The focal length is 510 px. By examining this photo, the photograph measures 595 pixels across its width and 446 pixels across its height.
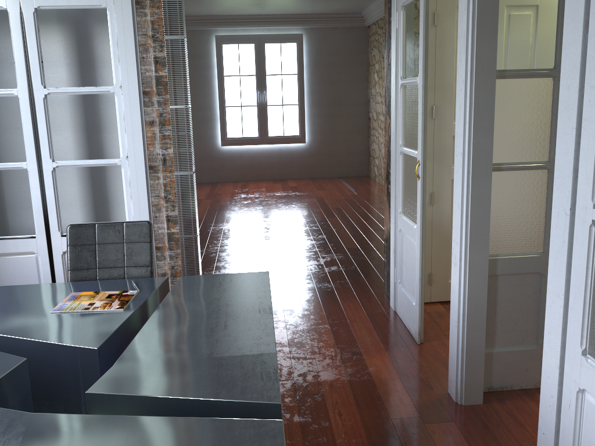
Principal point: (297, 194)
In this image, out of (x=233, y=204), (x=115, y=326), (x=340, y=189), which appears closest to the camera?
(x=115, y=326)

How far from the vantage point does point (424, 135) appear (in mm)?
2950

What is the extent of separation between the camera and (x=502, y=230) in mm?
2509

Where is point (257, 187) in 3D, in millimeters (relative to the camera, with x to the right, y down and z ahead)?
(-701, -123, 9058)

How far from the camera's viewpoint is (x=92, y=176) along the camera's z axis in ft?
11.4

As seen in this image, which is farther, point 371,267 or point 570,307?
point 371,267

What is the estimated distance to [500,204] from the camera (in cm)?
248

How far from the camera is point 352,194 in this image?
8.15 m

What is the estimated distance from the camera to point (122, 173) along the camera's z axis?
10.3 ft

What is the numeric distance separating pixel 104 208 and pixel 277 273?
1.65 m

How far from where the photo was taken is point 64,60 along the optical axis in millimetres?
3320

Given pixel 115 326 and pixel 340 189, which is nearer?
pixel 115 326

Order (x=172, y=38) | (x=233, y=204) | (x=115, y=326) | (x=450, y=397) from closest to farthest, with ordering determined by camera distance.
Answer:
(x=115, y=326), (x=450, y=397), (x=172, y=38), (x=233, y=204)

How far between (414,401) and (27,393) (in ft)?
5.76

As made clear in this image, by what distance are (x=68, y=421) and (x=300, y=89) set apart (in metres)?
8.48

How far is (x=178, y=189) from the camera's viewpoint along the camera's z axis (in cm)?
315

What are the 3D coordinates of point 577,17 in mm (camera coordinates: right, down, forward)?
(804, -508, 1475)

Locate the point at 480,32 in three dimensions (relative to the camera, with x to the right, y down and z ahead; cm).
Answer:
(79, -70, 222)

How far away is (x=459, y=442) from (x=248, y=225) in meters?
4.30

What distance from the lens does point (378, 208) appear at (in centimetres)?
704

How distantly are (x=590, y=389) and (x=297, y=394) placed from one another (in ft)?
4.99

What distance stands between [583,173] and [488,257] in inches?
38.6

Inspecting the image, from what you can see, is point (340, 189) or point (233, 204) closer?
point (233, 204)
